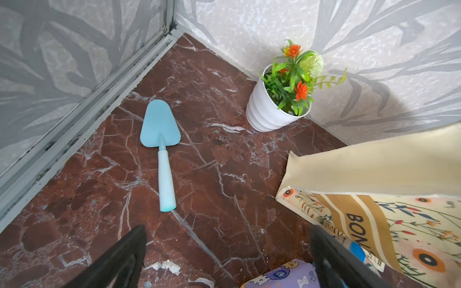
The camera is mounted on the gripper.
(1) sideways and vertical correction to aim the gripper at the plant?
Solution: The alignment correction needed for the plant in the gripper's own frame is 11.0 cm right and 5.6 cm up.
(2) If the end effector wanted to touch the purple pack, how should it shift along each of its own axes?
Solution: Your fingertips get to the purple pack if you move the hand 11.6 cm right, 23.4 cm down and 9.4 cm forward.
(3) Is the blue toy shovel sitting left or right of the fingertips?
Solution: With the gripper as reference, the blue toy shovel sits to the left.
(4) How far must the jaws travel forward to reach the level of the plant?
Solution: Counting only the direction the gripper points, the plant is ahead of the jaw tips by 23.0 cm.
(5) Advance the TCP 57 cm along its approach direction: would it remain short of the blue toy shovel? Return a boolean.
Solution: false
